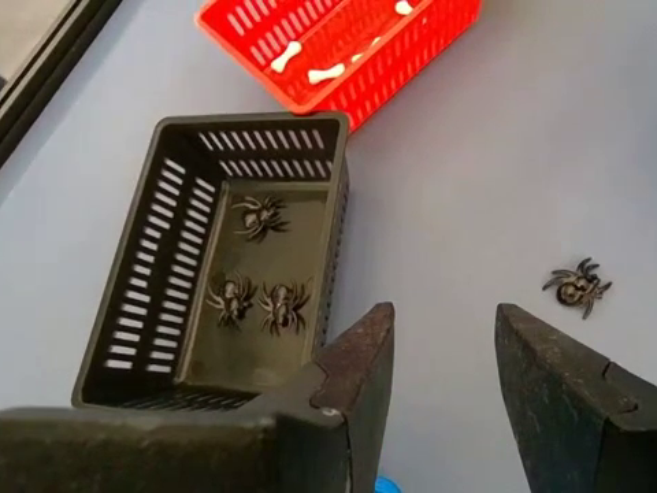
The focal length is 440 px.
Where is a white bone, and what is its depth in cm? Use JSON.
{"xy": [293, 48], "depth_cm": 30.7}
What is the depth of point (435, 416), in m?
0.22
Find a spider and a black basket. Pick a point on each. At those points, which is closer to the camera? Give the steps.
Spider: pixel (582, 288), depth ≈ 22.3 cm
Black basket: pixel (171, 362), depth ≈ 24.7 cm
Comparison: 22.3 < 24.7
Answer: spider
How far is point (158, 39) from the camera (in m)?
0.35
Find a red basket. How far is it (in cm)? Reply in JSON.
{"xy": [336, 26], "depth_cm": 31.1}
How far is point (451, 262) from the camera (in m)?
0.24
